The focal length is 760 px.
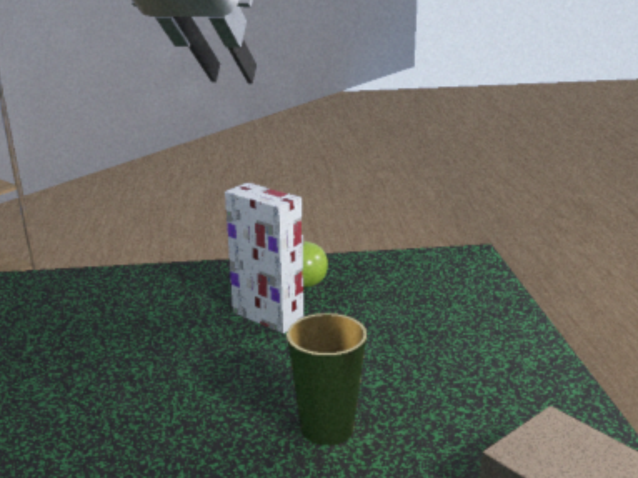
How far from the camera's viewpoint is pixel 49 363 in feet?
2.908

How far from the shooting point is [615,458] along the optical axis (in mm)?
644

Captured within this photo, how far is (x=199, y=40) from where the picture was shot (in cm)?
75.9

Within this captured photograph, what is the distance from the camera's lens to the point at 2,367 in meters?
0.880

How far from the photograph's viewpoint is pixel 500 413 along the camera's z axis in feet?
2.607

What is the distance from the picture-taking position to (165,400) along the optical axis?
0.819 metres

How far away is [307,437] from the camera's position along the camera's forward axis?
754 mm
